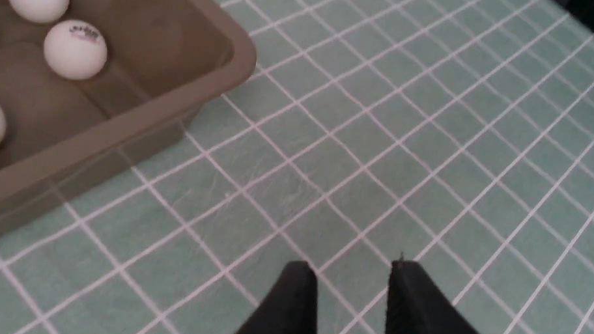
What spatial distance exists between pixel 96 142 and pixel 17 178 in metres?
0.039

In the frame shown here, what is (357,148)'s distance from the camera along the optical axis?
464 mm

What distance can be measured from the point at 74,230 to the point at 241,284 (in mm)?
104

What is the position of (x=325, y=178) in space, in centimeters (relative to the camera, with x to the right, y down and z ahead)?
(2.1, 0.8, 43.7)

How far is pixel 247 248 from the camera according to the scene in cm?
38.6

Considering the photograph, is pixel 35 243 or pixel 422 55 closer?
pixel 35 243

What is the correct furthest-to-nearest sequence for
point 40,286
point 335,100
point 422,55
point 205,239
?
point 422,55
point 335,100
point 205,239
point 40,286

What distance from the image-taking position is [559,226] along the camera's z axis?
18.58 inches

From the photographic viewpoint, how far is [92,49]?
416 millimetres

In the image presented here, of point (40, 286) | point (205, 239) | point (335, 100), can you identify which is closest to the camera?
point (40, 286)

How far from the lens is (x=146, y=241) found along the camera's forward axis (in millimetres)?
371

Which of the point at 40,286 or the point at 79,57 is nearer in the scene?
the point at 40,286

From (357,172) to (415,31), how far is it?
0.206m

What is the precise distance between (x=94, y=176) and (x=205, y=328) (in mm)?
117

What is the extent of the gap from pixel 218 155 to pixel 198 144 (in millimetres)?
16

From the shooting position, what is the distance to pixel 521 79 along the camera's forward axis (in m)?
0.583

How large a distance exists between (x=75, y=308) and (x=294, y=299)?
27.4 centimetres

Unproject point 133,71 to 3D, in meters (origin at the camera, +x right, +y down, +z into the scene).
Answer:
(-0.118, -0.070, 0.440)

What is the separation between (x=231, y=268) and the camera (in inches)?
14.74

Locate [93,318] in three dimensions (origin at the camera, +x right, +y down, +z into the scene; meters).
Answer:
(-0.112, 0.083, 0.337)

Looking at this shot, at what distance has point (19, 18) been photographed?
45.3 cm

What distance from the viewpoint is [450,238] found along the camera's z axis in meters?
0.434

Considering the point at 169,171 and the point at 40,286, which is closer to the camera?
the point at 40,286
